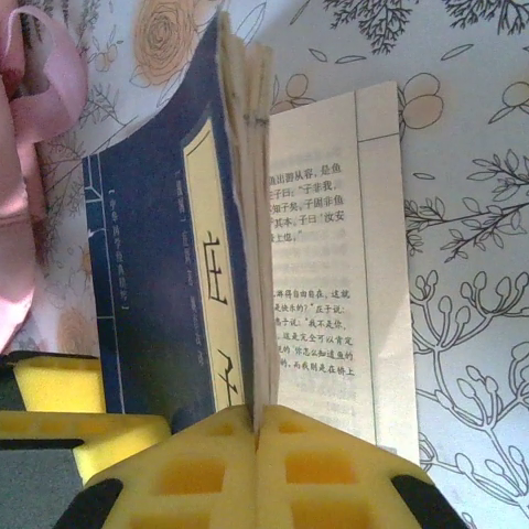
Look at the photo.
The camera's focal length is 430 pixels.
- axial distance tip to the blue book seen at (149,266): 68 mm
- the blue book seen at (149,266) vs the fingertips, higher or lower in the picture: higher
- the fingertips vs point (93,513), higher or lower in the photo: higher
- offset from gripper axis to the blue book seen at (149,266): left 36 mm; up 7 mm
